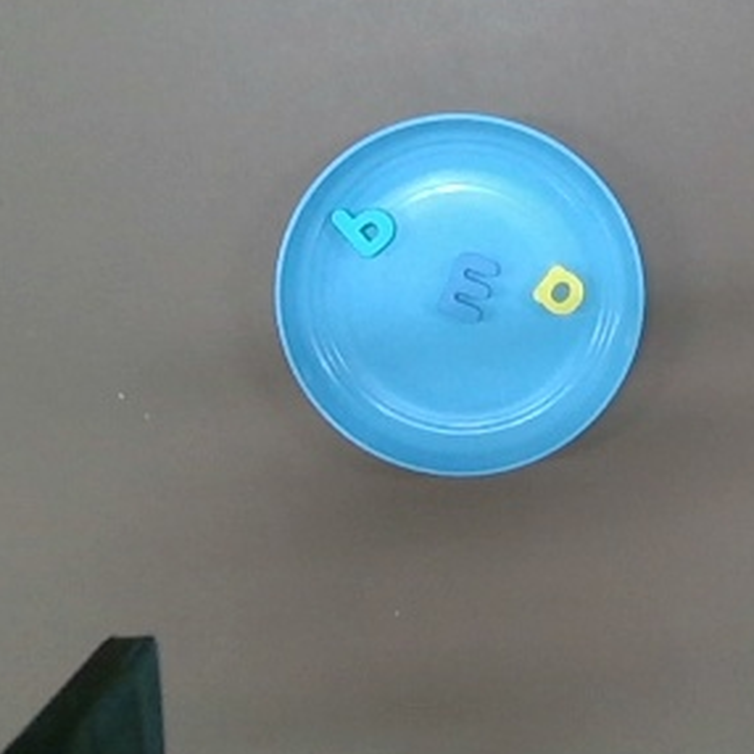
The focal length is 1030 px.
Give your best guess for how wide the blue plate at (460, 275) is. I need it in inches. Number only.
7.7

